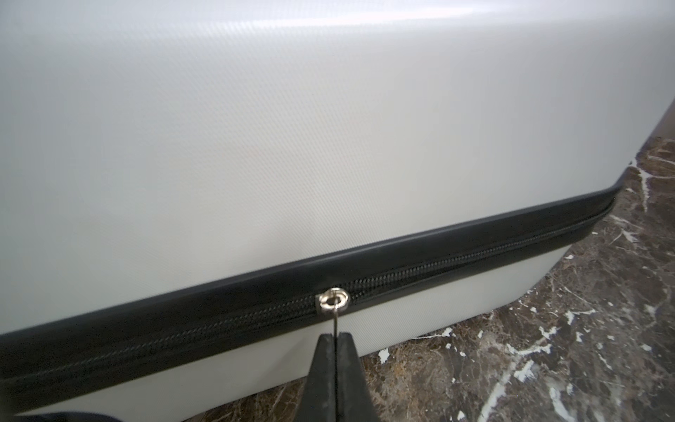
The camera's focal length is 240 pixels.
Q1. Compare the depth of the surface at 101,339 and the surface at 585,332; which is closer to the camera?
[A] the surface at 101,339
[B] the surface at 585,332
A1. A

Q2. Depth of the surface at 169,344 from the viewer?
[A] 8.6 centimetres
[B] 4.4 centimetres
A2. A

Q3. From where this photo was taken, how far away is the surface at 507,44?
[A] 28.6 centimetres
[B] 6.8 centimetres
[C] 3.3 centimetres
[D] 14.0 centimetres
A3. B

